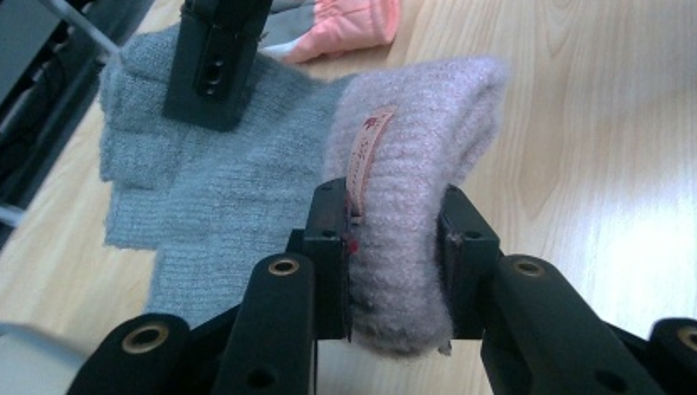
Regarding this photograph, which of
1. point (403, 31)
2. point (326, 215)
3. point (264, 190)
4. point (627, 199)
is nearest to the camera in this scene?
point (326, 215)

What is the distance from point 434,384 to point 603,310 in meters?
0.10

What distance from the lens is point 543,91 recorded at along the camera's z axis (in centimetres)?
25.4

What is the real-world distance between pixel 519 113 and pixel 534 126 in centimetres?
1.5

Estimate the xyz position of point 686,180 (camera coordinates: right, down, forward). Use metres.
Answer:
(0.193, -0.010, 0.205)

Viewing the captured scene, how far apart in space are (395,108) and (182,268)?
88 millimetres

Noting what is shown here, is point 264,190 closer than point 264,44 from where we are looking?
Yes

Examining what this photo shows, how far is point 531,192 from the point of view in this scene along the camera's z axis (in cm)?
22.9

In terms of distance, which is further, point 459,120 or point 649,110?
point 649,110

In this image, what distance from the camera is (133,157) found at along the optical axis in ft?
0.47

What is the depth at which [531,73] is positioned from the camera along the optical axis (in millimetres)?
262

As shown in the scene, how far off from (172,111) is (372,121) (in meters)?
0.06

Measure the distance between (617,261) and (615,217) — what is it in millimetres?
26

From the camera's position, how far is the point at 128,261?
12.30 inches

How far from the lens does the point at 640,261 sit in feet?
0.64

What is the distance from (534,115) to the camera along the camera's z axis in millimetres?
249

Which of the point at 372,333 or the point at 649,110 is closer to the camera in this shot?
the point at 372,333

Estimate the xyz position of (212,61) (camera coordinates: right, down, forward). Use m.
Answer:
(-0.036, -0.036, 0.098)

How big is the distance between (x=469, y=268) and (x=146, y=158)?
0.13 m

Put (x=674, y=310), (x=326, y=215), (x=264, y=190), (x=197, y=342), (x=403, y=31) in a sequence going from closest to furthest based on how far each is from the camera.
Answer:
(x=197, y=342)
(x=326, y=215)
(x=264, y=190)
(x=674, y=310)
(x=403, y=31)

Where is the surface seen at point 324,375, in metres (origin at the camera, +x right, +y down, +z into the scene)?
(-0.014, 0.110, 0.224)

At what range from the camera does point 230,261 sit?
11.9 centimetres

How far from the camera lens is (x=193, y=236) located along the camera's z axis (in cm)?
12.9
